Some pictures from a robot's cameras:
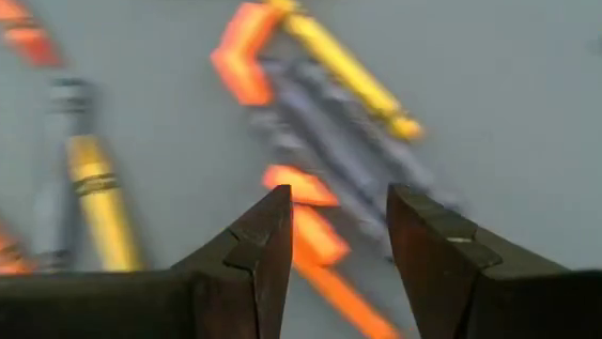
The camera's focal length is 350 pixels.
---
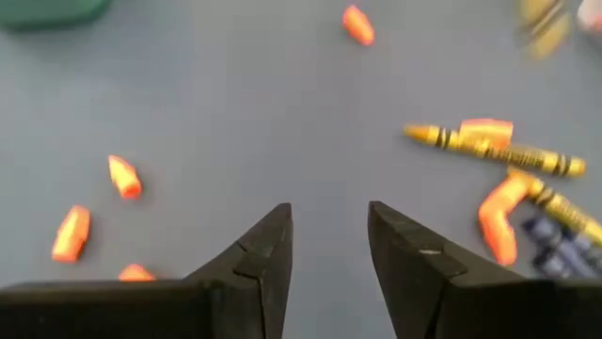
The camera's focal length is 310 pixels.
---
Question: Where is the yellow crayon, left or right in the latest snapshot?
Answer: Right.

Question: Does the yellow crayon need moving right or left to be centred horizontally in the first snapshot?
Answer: Right.

